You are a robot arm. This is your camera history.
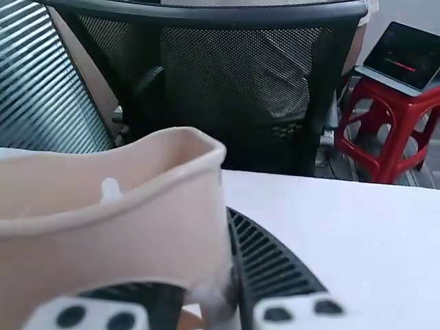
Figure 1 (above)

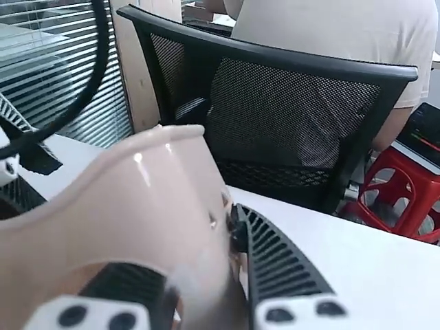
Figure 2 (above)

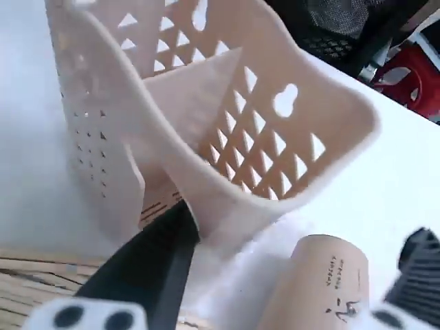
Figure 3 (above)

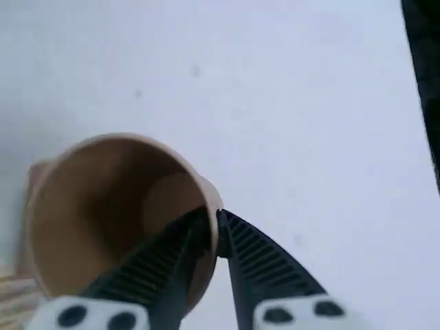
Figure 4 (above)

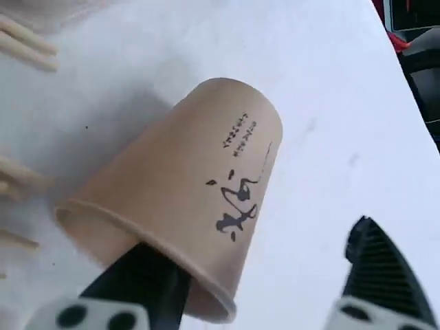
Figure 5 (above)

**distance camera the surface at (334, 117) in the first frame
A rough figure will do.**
The camera is 22 inches from the surface at (334, 117) in the first frame.

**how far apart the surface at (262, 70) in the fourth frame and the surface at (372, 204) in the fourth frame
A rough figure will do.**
Around 8 inches.

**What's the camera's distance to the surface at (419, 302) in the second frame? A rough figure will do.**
14 inches from the camera.

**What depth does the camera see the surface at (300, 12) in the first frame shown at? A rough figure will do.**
Roughly 14 inches from the viewpoint.

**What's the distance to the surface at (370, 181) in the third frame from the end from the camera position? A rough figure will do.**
About 12 inches from the camera.

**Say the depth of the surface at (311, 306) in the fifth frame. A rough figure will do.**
Somewhere near 9 inches.

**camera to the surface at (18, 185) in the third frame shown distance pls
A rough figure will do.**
About 9 inches.

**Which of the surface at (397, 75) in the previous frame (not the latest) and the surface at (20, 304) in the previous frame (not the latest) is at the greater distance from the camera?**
The surface at (397, 75) in the previous frame (not the latest), I'd say.

